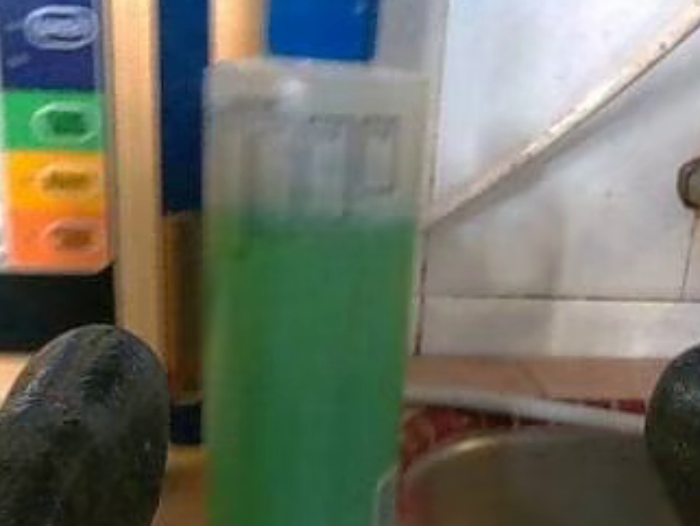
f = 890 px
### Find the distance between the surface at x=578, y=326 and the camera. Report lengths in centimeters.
54.1

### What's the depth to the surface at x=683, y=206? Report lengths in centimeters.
52.9

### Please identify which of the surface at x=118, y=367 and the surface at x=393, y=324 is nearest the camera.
surface at x=118, y=367

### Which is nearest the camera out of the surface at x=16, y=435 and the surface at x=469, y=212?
surface at x=16, y=435

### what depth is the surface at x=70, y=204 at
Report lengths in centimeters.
29.8

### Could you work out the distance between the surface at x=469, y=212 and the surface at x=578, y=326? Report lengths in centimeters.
10.2

